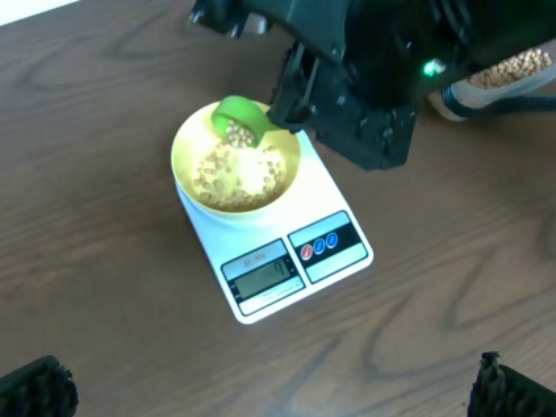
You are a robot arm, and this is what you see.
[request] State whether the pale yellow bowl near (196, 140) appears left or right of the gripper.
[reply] Left.
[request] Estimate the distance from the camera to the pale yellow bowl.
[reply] About 0.417 meters.
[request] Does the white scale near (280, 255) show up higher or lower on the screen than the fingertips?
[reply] Higher.
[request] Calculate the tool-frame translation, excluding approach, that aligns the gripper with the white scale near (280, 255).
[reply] 0.004 meters to the right; 0.130 meters down.
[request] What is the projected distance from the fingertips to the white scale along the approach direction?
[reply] About 0.300 meters.
